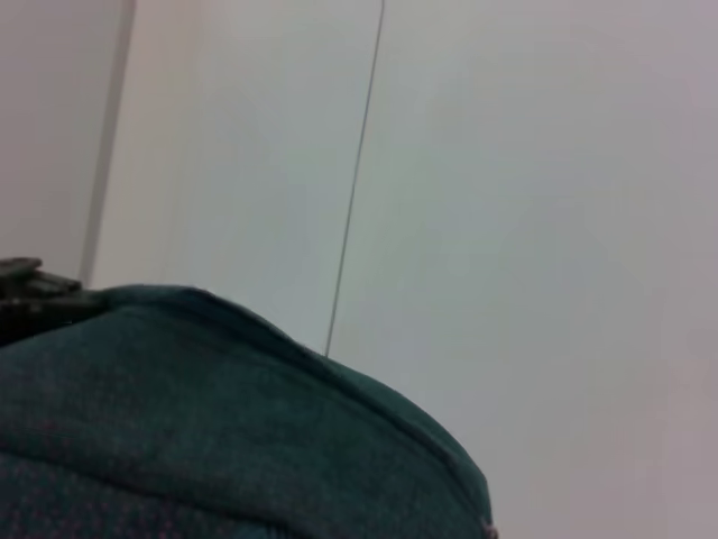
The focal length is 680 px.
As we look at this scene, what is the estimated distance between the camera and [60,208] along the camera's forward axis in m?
1.18

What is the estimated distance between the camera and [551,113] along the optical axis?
0.43 meters

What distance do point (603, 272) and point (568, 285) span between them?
0.078 feet

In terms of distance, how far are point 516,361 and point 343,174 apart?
242 millimetres

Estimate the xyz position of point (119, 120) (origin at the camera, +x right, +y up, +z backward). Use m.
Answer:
(-0.398, 0.245, -1.102)

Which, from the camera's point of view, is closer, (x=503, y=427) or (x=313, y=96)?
(x=503, y=427)

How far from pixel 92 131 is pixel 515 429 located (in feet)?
3.26

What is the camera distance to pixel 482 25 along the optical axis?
0.48 m

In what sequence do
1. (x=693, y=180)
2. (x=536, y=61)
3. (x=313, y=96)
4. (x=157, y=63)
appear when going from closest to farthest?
(x=693, y=180) < (x=536, y=61) < (x=313, y=96) < (x=157, y=63)

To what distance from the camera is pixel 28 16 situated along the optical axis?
1095mm

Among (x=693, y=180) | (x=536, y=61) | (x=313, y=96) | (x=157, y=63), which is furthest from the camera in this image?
(x=157, y=63)

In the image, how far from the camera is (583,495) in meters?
0.40

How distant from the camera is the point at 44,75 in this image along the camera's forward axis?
1.12 metres

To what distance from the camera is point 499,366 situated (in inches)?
17.75

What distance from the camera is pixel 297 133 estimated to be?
2.156ft

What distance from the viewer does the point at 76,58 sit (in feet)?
3.75

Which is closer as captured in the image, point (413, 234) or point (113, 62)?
point (413, 234)

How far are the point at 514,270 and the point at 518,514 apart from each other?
6.13 inches

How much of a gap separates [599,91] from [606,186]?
58mm

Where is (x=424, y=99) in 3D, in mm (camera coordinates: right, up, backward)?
(45, 133, -522)

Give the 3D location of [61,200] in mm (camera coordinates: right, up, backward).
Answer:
(-526, 124, -1181)

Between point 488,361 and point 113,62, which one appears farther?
point 113,62

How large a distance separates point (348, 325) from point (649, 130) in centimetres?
29.0
